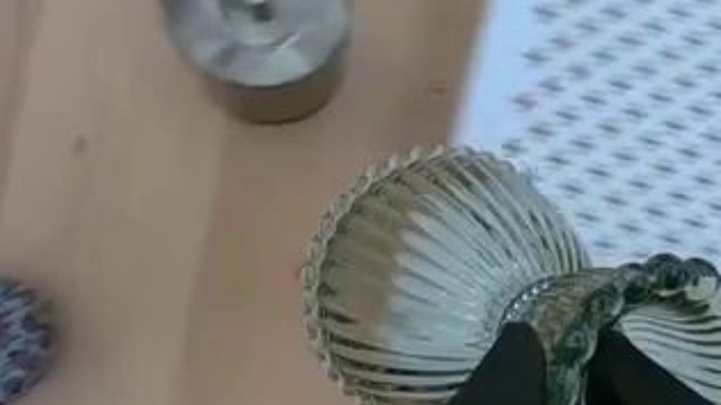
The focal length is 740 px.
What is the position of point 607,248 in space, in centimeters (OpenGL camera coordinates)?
(8.6, -1.6, -24.8)

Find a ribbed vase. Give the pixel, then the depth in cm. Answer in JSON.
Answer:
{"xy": [433, 278], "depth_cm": 16.3}

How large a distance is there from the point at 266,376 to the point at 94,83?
0.17 m

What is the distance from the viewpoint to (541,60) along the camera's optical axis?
0.826 ft

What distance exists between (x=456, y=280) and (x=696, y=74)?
15.1 centimetres

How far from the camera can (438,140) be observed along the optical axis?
0.40 m

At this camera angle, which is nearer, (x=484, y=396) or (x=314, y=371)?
(x=484, y=396)

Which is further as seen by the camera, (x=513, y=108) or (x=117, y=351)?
(x=117, y=351)

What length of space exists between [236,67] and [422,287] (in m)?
0.18

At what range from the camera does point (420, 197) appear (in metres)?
0.17

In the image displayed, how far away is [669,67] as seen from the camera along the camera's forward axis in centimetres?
25.4

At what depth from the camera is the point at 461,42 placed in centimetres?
40.8

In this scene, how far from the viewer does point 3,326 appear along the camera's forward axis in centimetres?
35.0

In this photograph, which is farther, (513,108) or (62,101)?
(62,101)

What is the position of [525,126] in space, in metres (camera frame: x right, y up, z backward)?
(0.057, 0.026, -0.250)

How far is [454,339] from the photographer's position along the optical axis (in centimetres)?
15.7

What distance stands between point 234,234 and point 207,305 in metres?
0.04

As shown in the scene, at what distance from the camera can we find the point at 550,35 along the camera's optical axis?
252 millimetres
